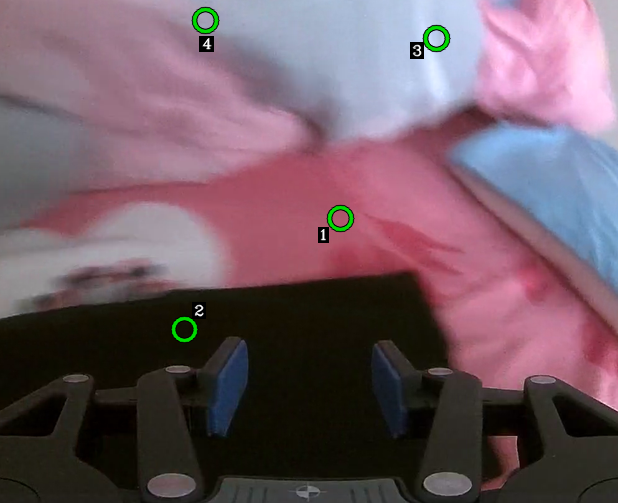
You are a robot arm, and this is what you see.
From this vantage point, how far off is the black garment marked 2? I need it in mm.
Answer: 250 millimeters
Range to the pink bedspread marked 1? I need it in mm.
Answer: 354 millimeters
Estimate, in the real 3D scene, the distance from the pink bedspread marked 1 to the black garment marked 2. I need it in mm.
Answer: 155 millimeters
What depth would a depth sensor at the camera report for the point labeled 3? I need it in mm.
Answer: 357 millimeters
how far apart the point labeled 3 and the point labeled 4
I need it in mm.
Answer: 211 millimeters
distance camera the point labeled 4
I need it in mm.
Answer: 237 millimeters
